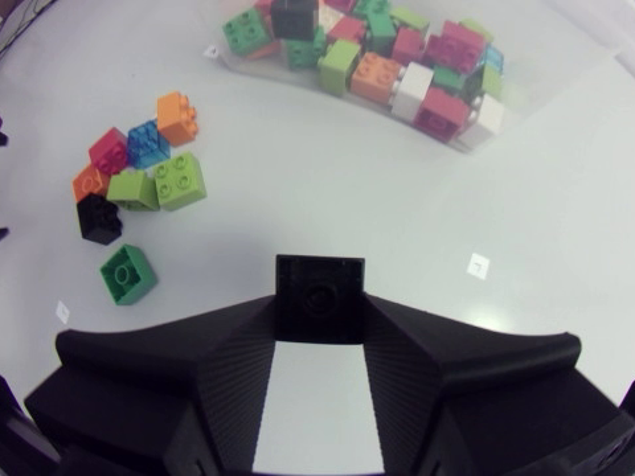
The estimated depth of the black brick at <318, 291> from the camera is 10.3 cm.
The spot at <281, 411> lies at roughly 17.8 cm from the camera.
Between the spot at <543, 225> and the spot at <547, 362>, the object deeper in the scene is the spot at <543, 225>.
